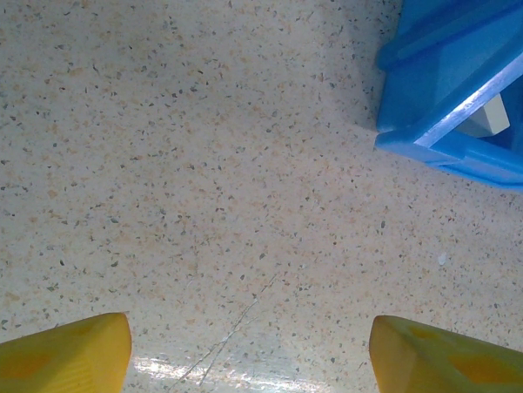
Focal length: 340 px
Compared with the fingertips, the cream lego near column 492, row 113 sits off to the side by 16.0 centimetres to the right.
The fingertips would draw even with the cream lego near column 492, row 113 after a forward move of 16.1 centimetres.
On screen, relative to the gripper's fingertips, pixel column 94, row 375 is lower.
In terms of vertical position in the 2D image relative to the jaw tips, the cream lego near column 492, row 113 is further up.
